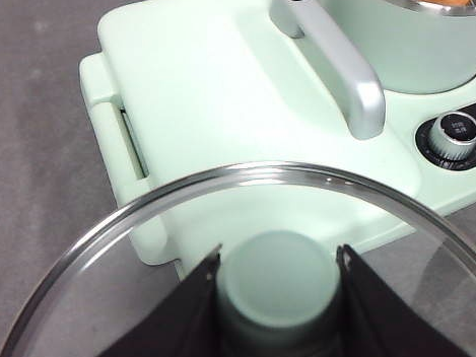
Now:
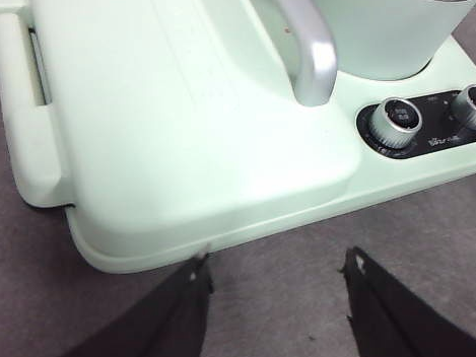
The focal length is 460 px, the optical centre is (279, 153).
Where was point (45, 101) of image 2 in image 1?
[144, 174]
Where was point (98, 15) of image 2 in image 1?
[174, 91]
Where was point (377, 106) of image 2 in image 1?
[434, 122]
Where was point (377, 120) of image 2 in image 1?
[435, 135]
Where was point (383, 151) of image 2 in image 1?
[445, 165]
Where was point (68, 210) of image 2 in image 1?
[176, 263]
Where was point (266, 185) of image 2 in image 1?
[335, 220]
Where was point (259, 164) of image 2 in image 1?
[326, 202]
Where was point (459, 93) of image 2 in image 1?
out of view
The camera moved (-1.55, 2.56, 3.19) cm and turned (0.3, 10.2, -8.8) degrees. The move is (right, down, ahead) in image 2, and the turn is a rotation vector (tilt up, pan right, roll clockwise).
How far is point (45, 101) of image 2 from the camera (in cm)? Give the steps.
Same point in image 1: (144, 174)
Lens distortion: small
Without the rotation = (144, 174) rotated by (-0.3, -10.2, 8.8) degrees = (47, 149)
Disparity in y = 149 - 101 = 48 px
Pixels from centre = 149 - 153 = -4 px
Depth = (focal length · move down - pixels from centre · move ahead) / disparity = (460 · 2.56 - (-4) · 3.19) / 48 = (1177.6 - (-12.76)) / 48 = 1190.36 / 48 = 24.8 cm
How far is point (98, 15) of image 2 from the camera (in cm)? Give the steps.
Same point in image 1: (174, 91)
Lens distortion: small
Without the rotation = (174, 91) rotated by (-0.3, -10.2, 8.8) degrees = (95, 67)
Disparity in y = 67 - 15 = 52 px
Pixels from centre = 67 - 153 = -86 px
Depth = (focal length · move down - pixels from centre · move ahead) / disparity = (460 · 2.56 - (-86) · 3.19) / 52 = (1177.6 - (-274.34)) / 52 = 1451.94 / 52 = 27.9 cm
